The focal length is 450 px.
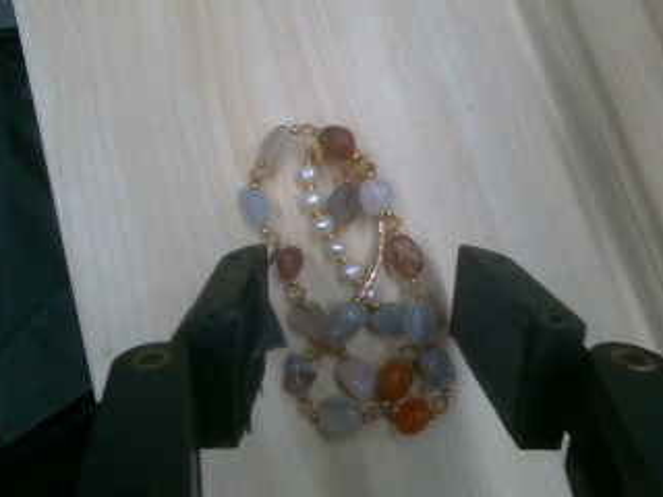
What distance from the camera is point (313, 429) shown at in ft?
0.360

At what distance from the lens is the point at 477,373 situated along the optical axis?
8.6 cm

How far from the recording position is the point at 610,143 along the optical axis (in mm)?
124

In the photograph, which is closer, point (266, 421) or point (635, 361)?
point (635, 361)

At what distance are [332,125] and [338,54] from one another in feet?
0.068

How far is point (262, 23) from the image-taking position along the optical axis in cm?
12.5

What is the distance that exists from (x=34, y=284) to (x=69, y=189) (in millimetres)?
87

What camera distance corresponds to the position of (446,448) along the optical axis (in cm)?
11.0

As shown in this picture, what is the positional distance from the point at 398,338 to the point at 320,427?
0.095ft

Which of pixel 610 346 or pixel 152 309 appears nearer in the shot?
pixel 610 346

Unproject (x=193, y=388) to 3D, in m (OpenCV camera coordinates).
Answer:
(-0.020, 0.020, 0.065)

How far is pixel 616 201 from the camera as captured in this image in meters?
0.121

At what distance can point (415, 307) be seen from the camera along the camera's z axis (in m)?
0.113

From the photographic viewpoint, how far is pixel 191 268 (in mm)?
114

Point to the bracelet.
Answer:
(347, 284)

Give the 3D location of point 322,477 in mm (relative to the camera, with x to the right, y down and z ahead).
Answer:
(-2, 55, 108)

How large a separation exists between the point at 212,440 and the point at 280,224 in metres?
0.059
